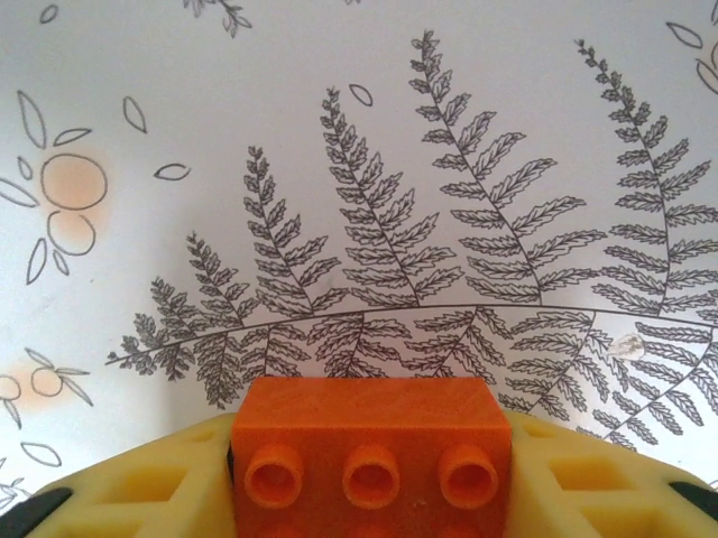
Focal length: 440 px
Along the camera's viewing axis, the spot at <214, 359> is 9.2 centimeters out.
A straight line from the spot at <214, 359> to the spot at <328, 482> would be 3.5 centimeters long.
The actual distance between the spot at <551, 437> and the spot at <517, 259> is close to 3.3 centimeters.
